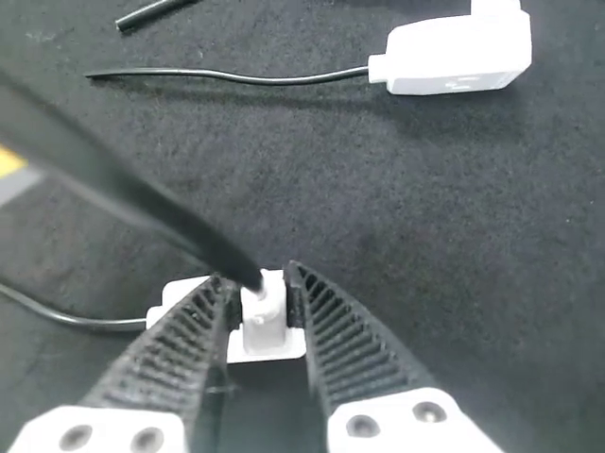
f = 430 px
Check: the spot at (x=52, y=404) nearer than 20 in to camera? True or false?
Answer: true
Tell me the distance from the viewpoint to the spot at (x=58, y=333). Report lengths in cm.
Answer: 17 cm
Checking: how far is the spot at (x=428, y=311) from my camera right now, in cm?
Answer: 15 cm
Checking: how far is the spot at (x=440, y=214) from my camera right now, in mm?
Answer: 163 mm
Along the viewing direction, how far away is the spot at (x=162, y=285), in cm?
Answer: 17 cm
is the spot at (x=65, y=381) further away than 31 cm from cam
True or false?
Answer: false
